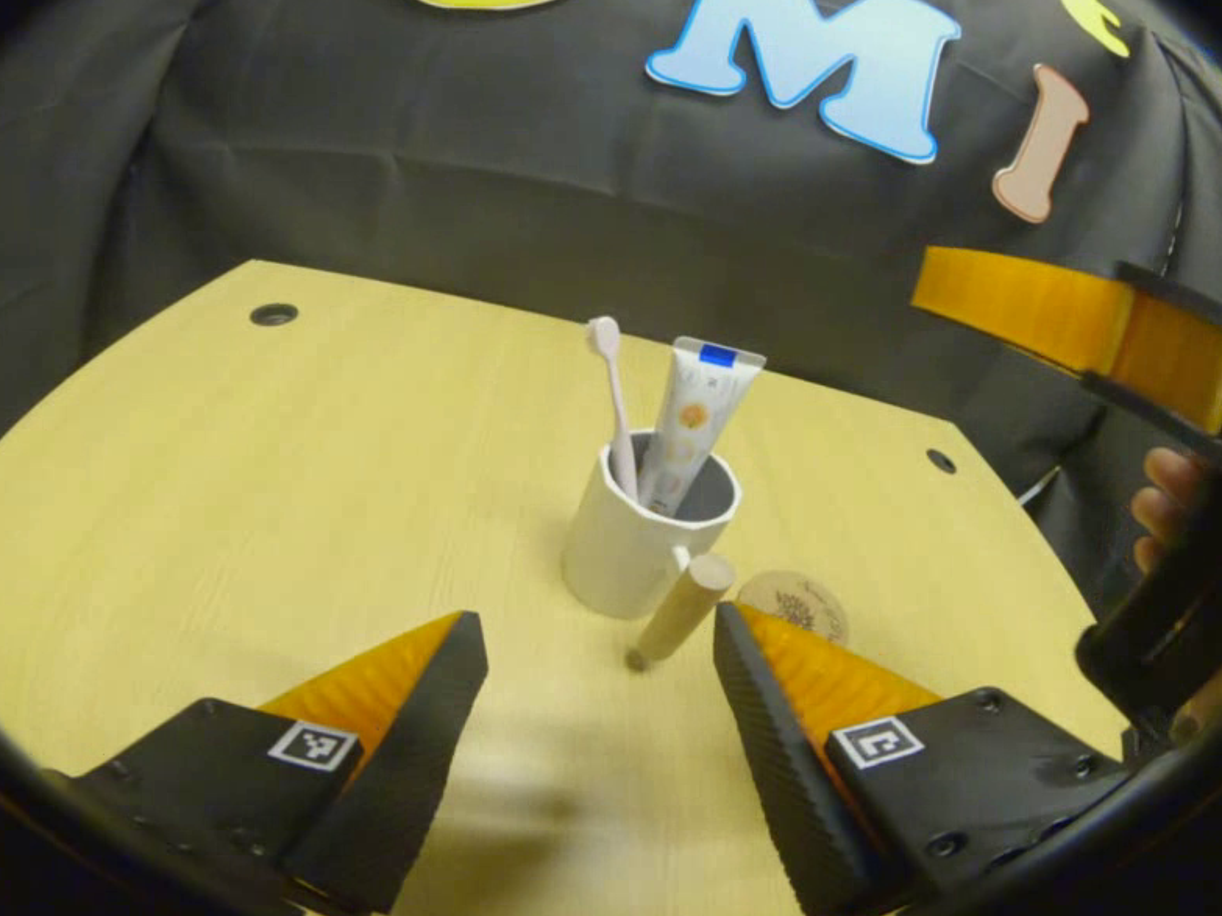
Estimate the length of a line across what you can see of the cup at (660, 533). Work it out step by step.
Actual size: about 7.8 cm
Opposite edges: (580, 504), (706, 551)
Size in pixels = sqrt((706 - 580)^2 + (551 - 504)^2) = 134 px
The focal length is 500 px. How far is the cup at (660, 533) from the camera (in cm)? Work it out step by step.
Depth = focal length * actual size / size in pixels = 500 * 7.8 / 134 = 29.1 cm
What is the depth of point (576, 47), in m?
0.45
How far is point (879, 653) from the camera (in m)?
0.32
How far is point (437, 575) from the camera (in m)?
0.30
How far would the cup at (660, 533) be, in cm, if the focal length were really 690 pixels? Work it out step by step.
Depth = focal length * actual size / size in pixels = 690 * 7.8 / 134 = 40.2 cm
